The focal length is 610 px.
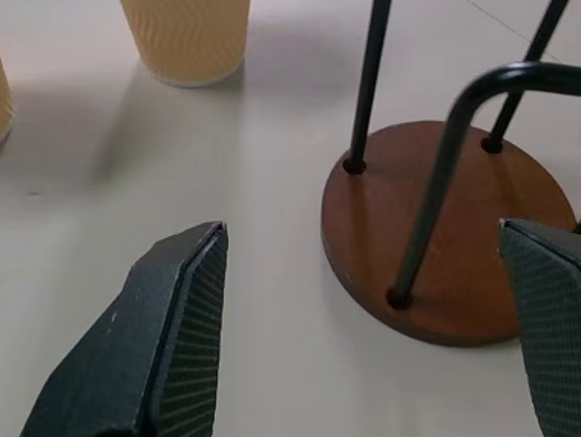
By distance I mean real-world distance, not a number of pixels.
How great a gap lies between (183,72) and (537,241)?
23.0 centimetres

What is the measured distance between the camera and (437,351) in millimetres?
227

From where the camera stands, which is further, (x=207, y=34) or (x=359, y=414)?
(x=207, y=34)

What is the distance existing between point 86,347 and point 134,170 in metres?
0.208

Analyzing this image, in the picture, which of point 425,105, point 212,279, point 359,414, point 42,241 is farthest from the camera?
point 425,105

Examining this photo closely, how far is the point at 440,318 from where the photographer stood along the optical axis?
0.738 ft

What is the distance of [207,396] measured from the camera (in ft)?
0.270

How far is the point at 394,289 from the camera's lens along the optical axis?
220mm

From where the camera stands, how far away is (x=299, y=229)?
0.255 metres

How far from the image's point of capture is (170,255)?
84mm

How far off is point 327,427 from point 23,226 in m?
0.146

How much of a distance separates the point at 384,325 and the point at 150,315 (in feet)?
0.561

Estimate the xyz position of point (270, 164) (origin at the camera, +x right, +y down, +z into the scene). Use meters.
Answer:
(-0.009, -0.025, 0.274)

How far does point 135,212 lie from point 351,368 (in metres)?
0.110

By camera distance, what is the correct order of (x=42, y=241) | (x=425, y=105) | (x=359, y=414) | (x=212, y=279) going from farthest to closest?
(x=425, y=105) > (x=42, y=241) > (x=359, y=414) > (x=212, y=279)

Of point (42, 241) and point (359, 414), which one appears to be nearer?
point (359, 414)

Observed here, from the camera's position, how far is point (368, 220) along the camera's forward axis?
248 mm

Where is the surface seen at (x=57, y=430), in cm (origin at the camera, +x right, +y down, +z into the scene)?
(-2.3, 2.1, 6.2)

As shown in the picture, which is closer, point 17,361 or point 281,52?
point 17,361

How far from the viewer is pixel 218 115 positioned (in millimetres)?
290

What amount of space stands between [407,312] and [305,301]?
39 mm

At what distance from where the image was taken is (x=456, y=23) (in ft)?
1.097

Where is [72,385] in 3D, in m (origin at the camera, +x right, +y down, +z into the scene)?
(-0.023, 0.018, 0.066)
